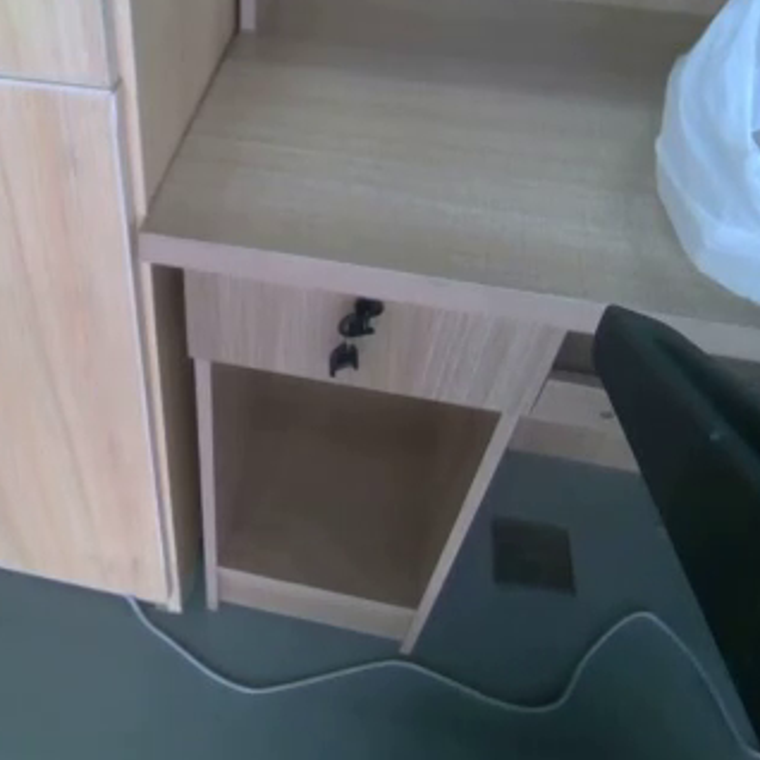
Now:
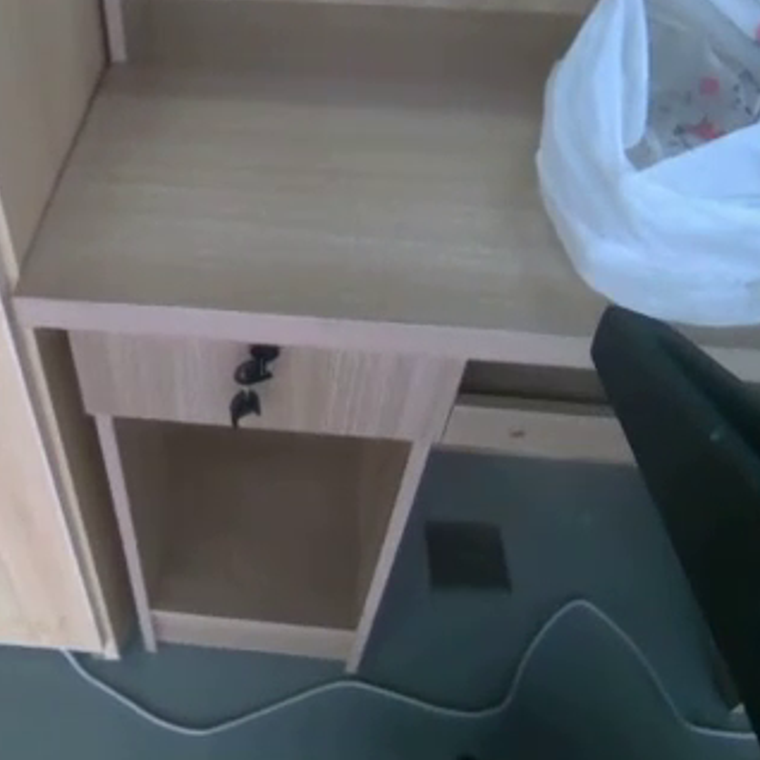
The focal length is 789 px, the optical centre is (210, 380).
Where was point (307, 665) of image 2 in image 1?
[362, 640]
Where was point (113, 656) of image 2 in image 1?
[176, 608]
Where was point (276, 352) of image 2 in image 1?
[380, 308]
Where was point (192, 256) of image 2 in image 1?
[308, 211]
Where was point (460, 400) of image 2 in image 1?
[554, 374]
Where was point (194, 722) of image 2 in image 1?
[247, 681]
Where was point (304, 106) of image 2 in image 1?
[424, 83]
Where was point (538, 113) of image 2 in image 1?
[660, 103]
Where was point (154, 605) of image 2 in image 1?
[221, 562]
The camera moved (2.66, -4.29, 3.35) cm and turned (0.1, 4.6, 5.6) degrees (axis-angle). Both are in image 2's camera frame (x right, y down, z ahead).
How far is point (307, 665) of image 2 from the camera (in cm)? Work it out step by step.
Match in image 1: (362, 640)
Lens distortion: small
With the camera's turn undone = (362, 640) rotated by (-0.1, -4.6, -5.6) degrees = (322, 625)
Disparity in y = 625 - 665 = -40 px
Pixels from centre = 625 - 380 = 245 px
Depth = (focal length * move down - pixels from centre * move ahead) / disparity = (789 * (-4.29) - 245 * 3.35) / (-40) = (-3384.81 - 820.75) / (-40) = -4205.56 / (-40) = 105.1 cm
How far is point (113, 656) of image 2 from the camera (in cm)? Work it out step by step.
Match in image 1: (176, 608)
Lens distortion: small
With the camera's turn undone = (176, 608) rotated by (-0.1, -4.6, -5.6) degrees = (135, 616)
Disparity in y = 616 - 656 = -40 px
Pixels from centre = 616 - 380 = 236 px
Depth = (focal length * move down - pixels from centre * move ahead) / disparity = (789 * (-4.29) - 236 * 3.35) / (-40) = (-3384.81 - 790.6) / (-40) = -4175.41 / (-40) = 104.4 cm
